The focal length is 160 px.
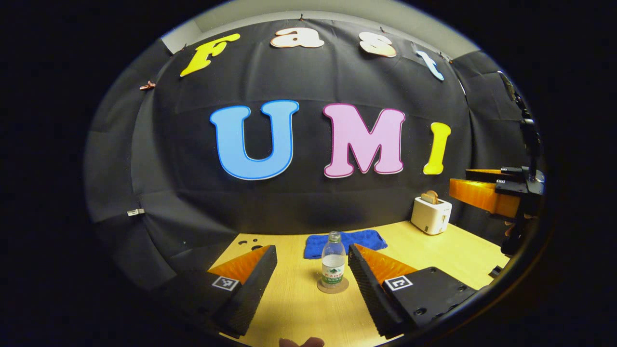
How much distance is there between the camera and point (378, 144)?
0.556m

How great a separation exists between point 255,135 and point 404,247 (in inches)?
30.30

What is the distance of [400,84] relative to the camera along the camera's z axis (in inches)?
19.33

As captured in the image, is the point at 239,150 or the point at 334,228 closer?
the point at 239,150

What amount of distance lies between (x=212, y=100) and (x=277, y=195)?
516 mm

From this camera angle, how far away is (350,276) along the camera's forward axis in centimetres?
38.9

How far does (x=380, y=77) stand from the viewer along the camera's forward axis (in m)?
0.483

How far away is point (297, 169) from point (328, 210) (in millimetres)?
232

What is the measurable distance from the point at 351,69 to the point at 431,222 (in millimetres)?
835

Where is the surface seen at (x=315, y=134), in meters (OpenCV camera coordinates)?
(0.011, -0.168, 0.527)

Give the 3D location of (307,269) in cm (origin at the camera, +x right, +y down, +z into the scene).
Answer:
(-1.7, 36.4, 45.0)

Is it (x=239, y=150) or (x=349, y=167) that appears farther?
(x=349, y=167)

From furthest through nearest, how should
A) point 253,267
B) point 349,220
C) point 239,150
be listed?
1. point 349,220
2. point 239,150
3. point 253,267

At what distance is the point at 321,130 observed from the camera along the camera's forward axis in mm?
524

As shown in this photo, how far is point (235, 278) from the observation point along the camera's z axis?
0.249 ft

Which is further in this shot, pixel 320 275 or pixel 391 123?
pixel 391 123

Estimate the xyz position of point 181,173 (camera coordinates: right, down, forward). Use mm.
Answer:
(-583, -17, 516)

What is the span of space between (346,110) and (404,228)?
2.287 ft

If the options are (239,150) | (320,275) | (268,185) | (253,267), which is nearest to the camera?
(253,267)

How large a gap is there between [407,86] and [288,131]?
59.6 centimetres

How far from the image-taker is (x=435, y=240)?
482 mm

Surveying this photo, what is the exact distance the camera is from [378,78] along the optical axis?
0.483 meters

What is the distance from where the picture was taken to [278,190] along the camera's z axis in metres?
0.576
